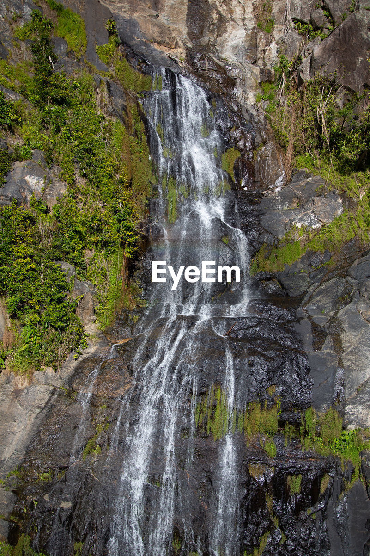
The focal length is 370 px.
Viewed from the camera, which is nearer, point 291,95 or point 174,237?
point 174,237

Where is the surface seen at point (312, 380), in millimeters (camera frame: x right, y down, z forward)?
(2762, 2221, 8054)

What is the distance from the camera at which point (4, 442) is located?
313 inches

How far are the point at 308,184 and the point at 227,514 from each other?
11151 mm

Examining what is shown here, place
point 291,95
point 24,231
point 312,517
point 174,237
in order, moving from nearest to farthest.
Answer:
point 312,517 → point 24,231 → point 174,237 → point 291,95

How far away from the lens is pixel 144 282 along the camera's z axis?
12233 millimetres

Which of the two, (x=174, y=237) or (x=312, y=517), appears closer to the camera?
(x=312, y=517)

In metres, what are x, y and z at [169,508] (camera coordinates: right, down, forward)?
(-0.30, 4.54, 7.39)

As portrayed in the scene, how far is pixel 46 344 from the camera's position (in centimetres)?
940

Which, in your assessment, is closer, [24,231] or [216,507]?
[216,507]

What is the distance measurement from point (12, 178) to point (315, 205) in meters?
10.1

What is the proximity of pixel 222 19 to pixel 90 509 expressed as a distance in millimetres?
23219

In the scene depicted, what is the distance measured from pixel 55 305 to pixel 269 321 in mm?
5667

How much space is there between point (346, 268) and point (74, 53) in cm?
1308

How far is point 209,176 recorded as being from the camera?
47.4ft

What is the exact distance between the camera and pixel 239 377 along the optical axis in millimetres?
8237

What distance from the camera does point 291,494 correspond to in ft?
23.9

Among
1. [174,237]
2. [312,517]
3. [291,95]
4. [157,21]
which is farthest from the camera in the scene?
[157,21]

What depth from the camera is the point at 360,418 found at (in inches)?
301

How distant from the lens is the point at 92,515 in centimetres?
732

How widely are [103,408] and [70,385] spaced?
3.66 feet

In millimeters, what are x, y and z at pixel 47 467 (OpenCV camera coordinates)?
(-2814, 3888, 7704)

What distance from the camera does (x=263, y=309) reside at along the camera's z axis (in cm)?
1086
